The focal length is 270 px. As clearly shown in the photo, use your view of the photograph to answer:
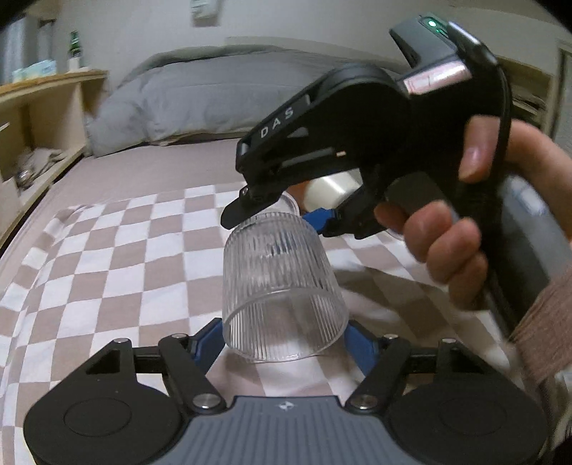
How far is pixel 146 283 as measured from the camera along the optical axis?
8.19 inches

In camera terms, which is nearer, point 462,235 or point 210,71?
point 462,235

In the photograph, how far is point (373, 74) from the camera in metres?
0.084

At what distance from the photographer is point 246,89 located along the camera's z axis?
2.546ft

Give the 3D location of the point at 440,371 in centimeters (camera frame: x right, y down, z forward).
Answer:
(4.9, 3.5, 6.9)

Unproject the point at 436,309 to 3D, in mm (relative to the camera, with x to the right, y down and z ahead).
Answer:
(132, 43, 204)

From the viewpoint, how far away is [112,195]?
1.505 feet

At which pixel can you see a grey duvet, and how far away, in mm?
(200, 93), 721 mm

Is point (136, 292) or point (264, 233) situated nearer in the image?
point (264, 233)

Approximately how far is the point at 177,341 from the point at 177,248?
16.8 cm

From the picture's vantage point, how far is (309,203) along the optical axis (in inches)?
10.87

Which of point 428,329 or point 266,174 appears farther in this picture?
point 428,329

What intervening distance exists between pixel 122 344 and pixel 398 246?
0.867ft

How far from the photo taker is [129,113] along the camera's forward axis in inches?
25.16

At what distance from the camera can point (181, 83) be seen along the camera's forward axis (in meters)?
0.705

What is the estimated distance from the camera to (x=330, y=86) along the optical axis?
9.0 cm

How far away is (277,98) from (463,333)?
0.907 metres
